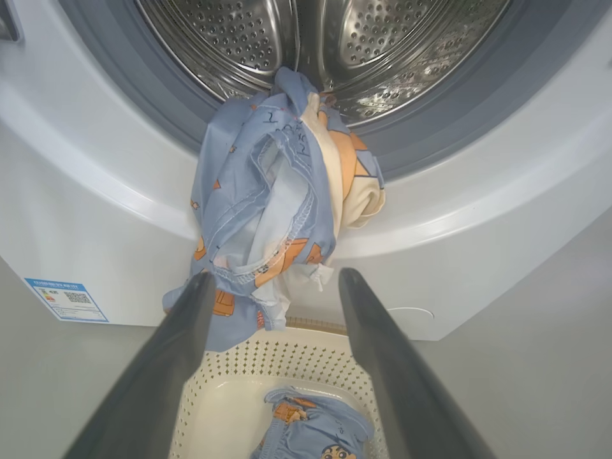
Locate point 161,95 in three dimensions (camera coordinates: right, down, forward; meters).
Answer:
(-0.096, -0.090, 0.201)

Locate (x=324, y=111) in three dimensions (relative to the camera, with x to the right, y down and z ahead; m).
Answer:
(0.016, -0.103, 0.274)

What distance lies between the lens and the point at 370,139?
269 millimetres

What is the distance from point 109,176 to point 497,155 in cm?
31.3

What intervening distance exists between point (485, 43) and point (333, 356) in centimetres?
35.9

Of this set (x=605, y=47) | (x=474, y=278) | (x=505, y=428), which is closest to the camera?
(x=605, y=47)

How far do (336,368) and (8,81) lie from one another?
43.3cm

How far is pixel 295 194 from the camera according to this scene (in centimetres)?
21.6

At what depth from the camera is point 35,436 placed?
0.34 m

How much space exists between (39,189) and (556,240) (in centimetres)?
47.1

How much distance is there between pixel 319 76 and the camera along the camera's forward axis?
505 mm

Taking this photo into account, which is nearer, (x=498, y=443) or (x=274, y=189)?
(x=274, y=189)

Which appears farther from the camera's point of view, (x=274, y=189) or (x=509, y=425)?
(x=509, y=425)

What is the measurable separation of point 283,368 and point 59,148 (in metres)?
0.36

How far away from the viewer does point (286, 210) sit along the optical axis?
0.711ft

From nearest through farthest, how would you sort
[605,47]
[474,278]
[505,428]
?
[605,47] < [474,278] < [505,428]

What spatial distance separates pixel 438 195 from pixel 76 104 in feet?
0.97

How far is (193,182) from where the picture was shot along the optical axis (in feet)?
0.85

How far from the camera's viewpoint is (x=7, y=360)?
38.7cm

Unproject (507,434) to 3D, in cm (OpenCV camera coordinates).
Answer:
(28.8, 29.4, 46.3)

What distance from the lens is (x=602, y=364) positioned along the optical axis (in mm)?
569

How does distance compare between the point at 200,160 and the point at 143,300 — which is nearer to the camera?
the point at 200,160

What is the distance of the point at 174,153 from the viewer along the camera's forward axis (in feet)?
0.77
